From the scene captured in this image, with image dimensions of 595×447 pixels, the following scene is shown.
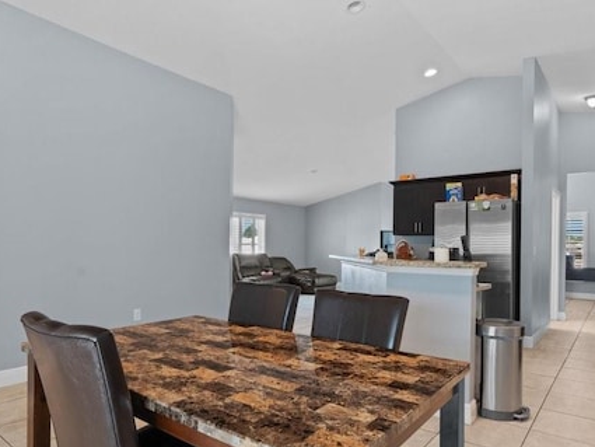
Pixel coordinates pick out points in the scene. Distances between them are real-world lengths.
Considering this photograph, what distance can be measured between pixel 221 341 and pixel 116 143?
2.94m

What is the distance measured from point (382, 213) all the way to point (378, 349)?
966 centimetres

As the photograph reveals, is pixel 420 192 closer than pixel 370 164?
Yes

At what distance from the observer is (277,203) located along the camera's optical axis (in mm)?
11824

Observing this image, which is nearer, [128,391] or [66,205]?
[128,391]

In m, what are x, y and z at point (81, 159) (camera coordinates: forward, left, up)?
(3.76, 1.85, 0.54)

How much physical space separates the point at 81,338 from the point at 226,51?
3956 mm

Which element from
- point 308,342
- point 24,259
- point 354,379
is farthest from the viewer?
point 24,259

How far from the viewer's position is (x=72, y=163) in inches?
145

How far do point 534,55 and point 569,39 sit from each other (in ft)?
1.56

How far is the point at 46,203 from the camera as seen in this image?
3.51 m

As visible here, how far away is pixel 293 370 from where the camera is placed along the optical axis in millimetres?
1329

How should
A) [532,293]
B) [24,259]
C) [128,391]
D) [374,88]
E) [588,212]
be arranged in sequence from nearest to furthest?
[128,391] → [24,259] → [532,293] → [374,88] → [588,212]

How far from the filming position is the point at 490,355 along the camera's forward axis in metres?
2.79

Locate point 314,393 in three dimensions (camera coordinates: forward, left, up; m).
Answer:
(1.12, -0.04, -0.45)

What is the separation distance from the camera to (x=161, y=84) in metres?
4.53

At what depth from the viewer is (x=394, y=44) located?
4.64m

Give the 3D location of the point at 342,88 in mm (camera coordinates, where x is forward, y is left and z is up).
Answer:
(5621, -566, 1683)

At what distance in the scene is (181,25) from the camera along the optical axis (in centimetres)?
393

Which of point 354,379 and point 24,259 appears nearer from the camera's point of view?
point 354,379

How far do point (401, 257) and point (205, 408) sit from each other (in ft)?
11.4

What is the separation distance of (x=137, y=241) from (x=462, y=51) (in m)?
3.94

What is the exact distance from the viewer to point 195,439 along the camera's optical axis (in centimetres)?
102
